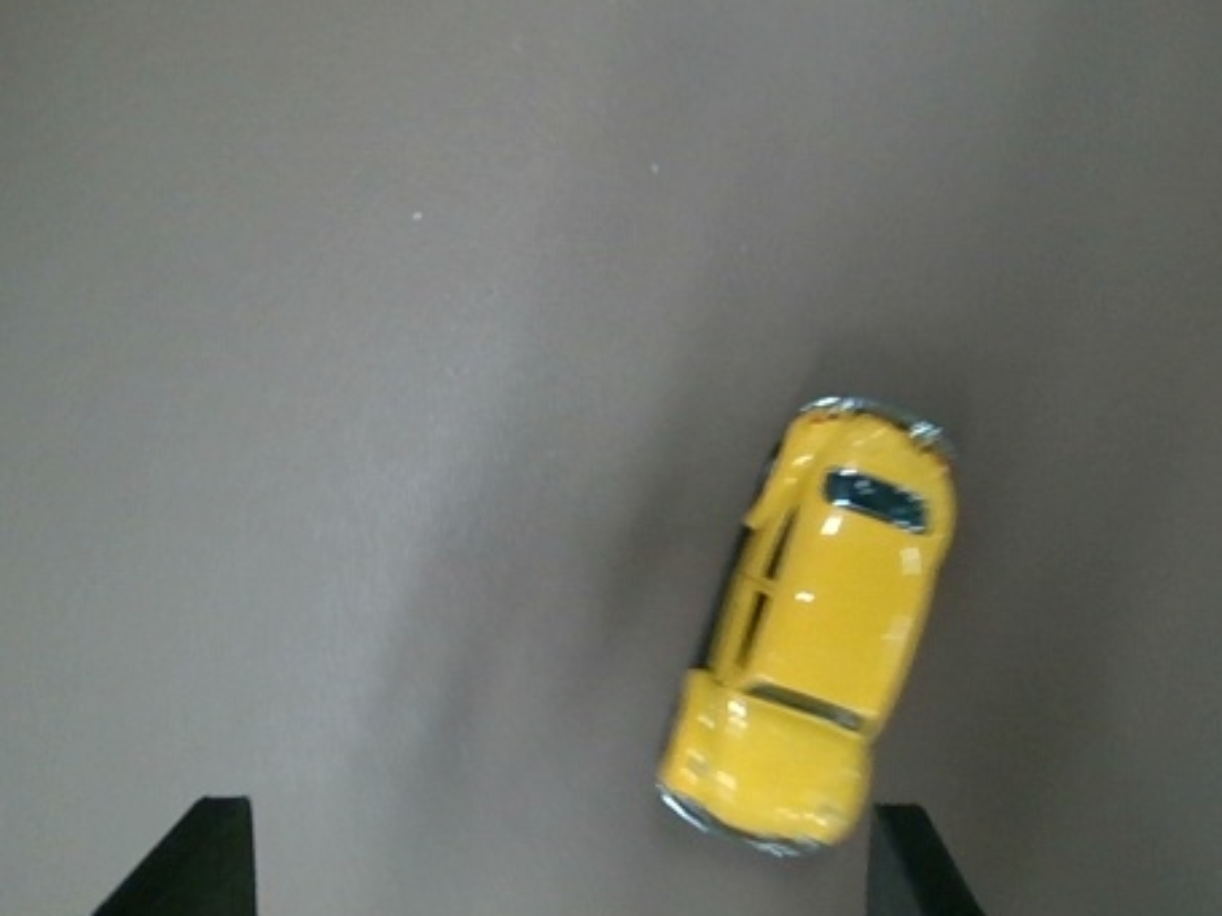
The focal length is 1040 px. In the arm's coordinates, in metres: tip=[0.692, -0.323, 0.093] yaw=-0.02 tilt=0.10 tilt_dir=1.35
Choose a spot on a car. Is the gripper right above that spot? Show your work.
Car: pixel (820, 621)
Going straight down, the gripper lands at: (584, 678)
Offset right in the image ≈ 0.055 m
Offset up in the image ≈ 0.019 m
Image right, in the arm's axes = (cos(yaw), sin(yaw)) = (cos(-0.02), sin(-0.02)) = (1.000, -0.020)
Image up, in the arm's axes = (-sin(yaw), cos(yaw)) = (0.020, 1.000)
Move = offset right · image right + offset up · image up = 0.055 · (1.000, -0.020) + 0.019 · (0.020, 1.000) = (0.055, 0.018) m
Goal = tip + move = (0.692, -0.323) + (0.055, 0.018) = (0.747, -0.305) m
Length of the move = √(0.055² + 0.018²) = 0.058 m
Lined up (within 0.02 m)? 0.058 ≥ 0.02, so no
